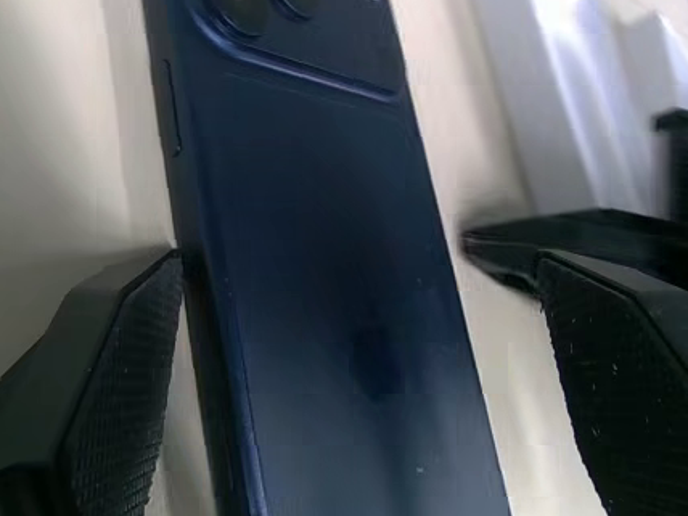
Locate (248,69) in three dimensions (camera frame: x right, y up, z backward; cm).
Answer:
(-1.8, 3.7, -12.0)

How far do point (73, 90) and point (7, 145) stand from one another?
0.017m

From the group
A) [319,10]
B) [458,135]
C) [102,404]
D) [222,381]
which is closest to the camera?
[102,404]

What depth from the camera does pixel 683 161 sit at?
0.696ft

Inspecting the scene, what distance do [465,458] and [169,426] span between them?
0.249 ft

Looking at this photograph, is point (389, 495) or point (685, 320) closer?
point (685, 320)

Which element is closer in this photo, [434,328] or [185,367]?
[185,367]

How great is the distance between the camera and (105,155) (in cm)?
10.6

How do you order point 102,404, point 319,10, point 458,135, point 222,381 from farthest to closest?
1. point 458,135
2. point 319,10
3. point 222,381
4. point 102,404

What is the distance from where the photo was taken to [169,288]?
0.094 m

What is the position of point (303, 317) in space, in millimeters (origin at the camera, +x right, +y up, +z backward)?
(-7, -10, -112)

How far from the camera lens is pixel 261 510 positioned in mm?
97

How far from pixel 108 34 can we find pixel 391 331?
0.081m

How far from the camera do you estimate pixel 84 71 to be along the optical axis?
106 millimetres

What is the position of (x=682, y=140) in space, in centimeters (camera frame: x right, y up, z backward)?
(11.2, 3.9, -21.3)

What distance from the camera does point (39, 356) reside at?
0.219ft

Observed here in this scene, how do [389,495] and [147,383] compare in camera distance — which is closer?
[147,383]

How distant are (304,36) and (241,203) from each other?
49mm

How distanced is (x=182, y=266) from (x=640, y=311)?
2.62 inches

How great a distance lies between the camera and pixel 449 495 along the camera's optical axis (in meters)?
0.141

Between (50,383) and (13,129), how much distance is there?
0.050 m

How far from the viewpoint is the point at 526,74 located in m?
0.235

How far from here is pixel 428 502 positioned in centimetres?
13.4
